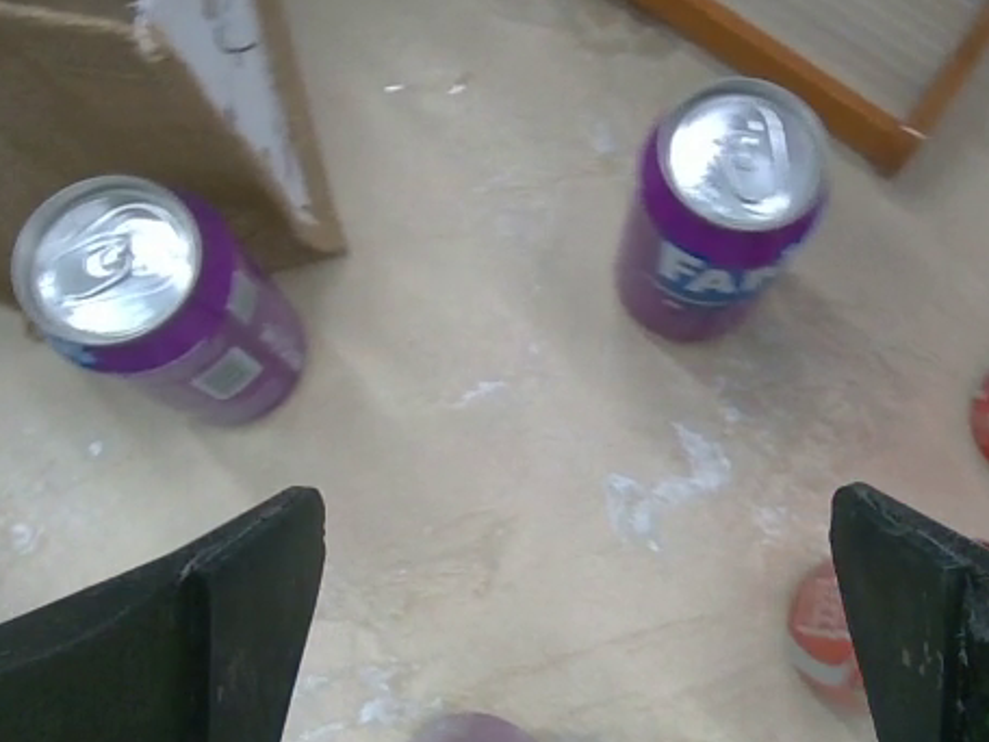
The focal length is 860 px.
the purple Fanta can @ (734, 187) depth from viewpoint = 27.2 cm.
the purple Fanta can @ (734, 187) - width = 5.9 cm.
the canvas bag @ (44, 83) to the purple Fanta can @ (734, 187) dist = 21.9 cm.
the canvas bag @ (44, 83) distance to camera = 26.3 cm.
